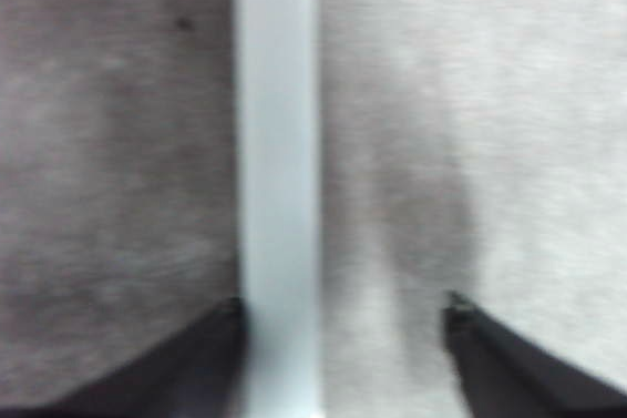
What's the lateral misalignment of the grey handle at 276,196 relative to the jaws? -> It's 16 millimeters left.
